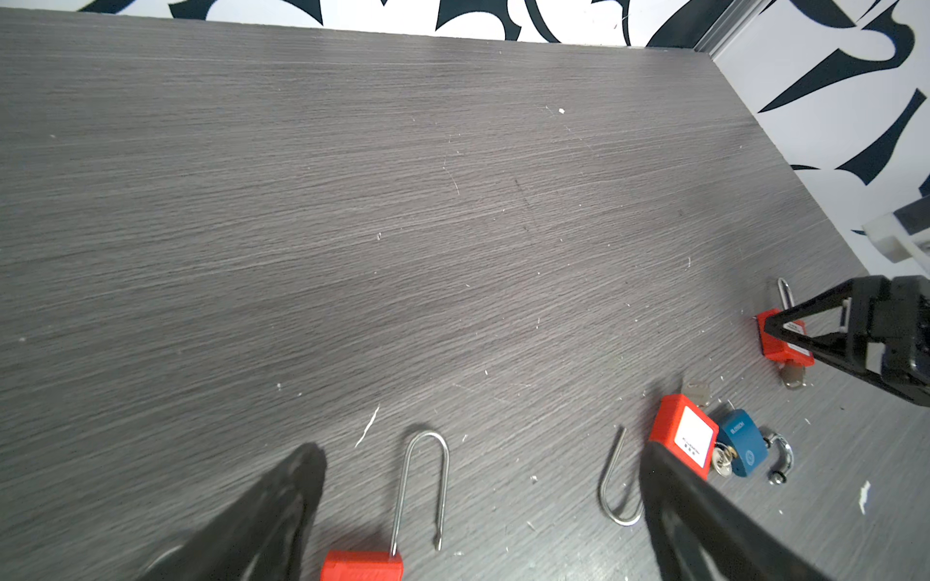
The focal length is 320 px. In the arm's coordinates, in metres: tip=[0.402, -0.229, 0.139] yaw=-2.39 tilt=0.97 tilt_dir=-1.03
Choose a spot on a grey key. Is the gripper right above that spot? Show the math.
Grey key: pixel (792, 376)
Where the gripper would land: (413, 460)
Offset right in the picture ≈ 0.365 m
Offset up in the picture ≈ 0.065 m
Picture right, in the arm's axes = (cos(yaw), sin(yaw)) = (cos(-2.39), sin(-2.39)) = (-0.731, -0.683)
Picture up, in the arm's axes = (-sin(yaw), cos(yaw)) = (0.683, -0.731)
Move = offset right × picture right + offset up × picture up = 0.365 × (-0.731, -0.683) + 0.065 × (0.683, -0.731) = (-0.222, -0.297) m
New position = tip + move = (0.402, -0.229) + (-0.222, -0.297) = (0.180, -0.526) m
Length of the move = √((-0.222)² + (-0.297)²) = 0.371 m
Lined up (within 0.02 m)? 0.371 ≥ 0.02, so no
